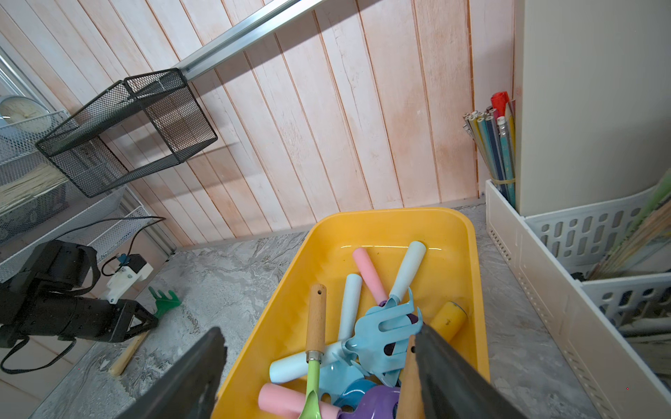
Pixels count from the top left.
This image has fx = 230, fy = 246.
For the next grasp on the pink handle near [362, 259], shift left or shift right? right
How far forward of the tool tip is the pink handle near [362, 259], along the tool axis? 0.246 m
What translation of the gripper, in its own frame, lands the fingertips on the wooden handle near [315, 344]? left 0.009 m, then down 0.175 m, then forward 0.120 m
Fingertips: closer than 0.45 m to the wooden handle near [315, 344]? yes
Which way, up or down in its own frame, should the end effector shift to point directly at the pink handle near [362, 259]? down
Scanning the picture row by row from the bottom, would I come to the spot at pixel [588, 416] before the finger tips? yes
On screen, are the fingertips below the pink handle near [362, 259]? yes
